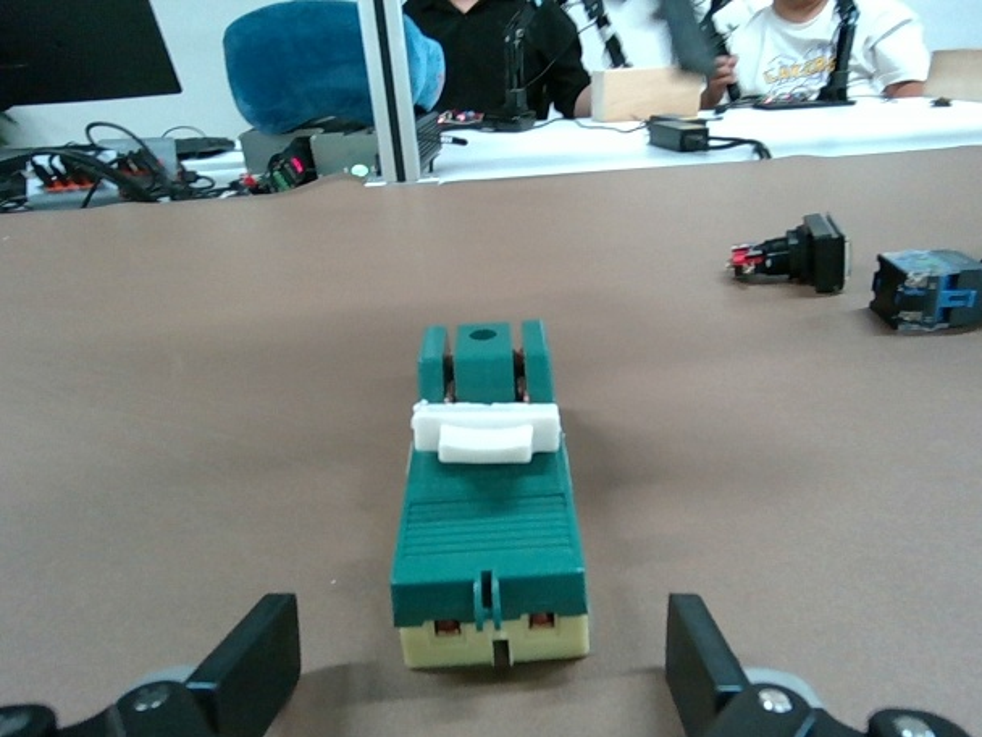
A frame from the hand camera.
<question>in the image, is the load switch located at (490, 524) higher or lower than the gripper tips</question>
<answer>higher</answer>
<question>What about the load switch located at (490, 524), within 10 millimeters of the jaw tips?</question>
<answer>nope</answer>
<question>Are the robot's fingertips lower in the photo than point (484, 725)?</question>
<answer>nope</answer>
